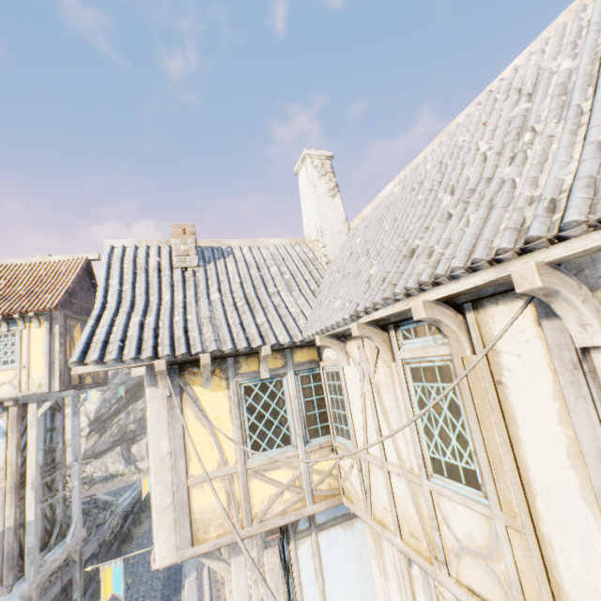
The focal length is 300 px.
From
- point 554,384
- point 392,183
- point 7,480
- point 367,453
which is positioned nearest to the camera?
point 554,384

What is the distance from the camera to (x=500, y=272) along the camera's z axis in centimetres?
206

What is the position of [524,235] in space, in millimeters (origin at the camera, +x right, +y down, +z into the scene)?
(1430, -417, 1919)

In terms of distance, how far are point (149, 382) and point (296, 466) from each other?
2.90m

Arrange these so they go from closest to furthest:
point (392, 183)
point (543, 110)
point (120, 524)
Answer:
point (543, 110) → point (392, 183) → point (120, 524)

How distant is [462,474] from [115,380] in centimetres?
4845

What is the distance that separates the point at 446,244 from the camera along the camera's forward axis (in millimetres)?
2791

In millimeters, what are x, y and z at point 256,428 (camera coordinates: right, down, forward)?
(-766, 2248, 5270)

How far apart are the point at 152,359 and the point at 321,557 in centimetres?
487

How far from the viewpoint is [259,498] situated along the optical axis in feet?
16.5

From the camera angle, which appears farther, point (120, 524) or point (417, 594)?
point (120, 524)

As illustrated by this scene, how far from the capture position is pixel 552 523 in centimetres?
222

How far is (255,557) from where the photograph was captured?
7.61 meters

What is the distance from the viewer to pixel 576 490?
2061 mm

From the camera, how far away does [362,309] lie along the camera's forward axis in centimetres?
362

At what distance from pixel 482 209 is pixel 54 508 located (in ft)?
60.5

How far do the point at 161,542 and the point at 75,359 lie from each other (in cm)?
299

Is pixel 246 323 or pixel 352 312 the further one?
pixel 246 323

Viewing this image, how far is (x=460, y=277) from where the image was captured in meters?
2.44

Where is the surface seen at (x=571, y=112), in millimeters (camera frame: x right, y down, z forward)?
(2104, -1462, 2334)

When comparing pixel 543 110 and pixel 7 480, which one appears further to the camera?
pixel 7 480

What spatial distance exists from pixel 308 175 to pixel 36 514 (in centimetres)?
1449

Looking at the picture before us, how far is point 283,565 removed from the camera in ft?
19.9
